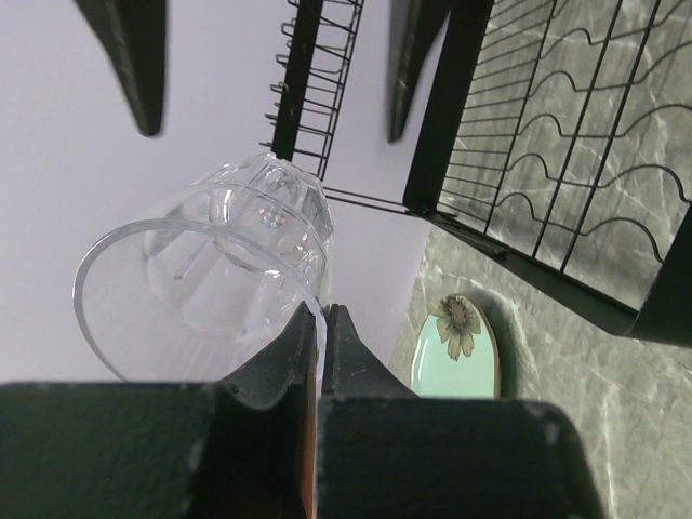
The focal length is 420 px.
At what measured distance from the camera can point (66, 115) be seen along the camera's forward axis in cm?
53.9

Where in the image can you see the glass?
(216, 281)

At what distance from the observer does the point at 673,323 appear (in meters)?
0.20

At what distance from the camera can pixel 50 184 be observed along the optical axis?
56.1 centimetres

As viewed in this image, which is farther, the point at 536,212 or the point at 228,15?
the point at 228,15

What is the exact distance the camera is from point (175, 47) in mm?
535

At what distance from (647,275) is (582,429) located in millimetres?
120

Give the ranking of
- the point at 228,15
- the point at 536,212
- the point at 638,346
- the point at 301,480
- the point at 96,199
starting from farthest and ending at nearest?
the point at 96,199
the point at 228,15
the point at 536,212
the point at 638,346
the point at 301,480

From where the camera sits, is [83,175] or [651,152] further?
[83,175]

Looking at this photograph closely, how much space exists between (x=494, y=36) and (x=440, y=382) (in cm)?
43.9

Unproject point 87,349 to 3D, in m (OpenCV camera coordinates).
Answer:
(-0.394, 0.134, 0.641)

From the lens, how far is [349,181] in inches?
24.53

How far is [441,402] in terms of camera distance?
3.3 centimetres

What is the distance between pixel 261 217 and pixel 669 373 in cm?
25.6

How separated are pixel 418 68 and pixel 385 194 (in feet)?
1.64

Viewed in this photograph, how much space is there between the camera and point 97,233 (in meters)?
0.59

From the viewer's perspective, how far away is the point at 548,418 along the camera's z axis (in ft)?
0.11

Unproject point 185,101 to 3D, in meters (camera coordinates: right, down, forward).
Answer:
(-0.211, -0.213, 0.557)
